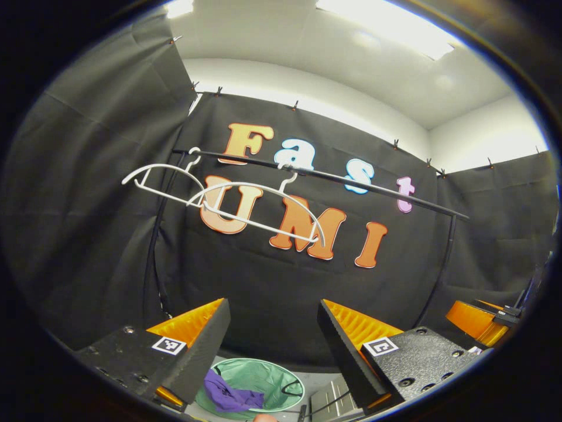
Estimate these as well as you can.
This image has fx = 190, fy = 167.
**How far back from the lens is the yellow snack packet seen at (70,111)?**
I can't spot any yellow snack packet.

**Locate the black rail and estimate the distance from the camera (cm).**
(325,176), 43.7 centimetres

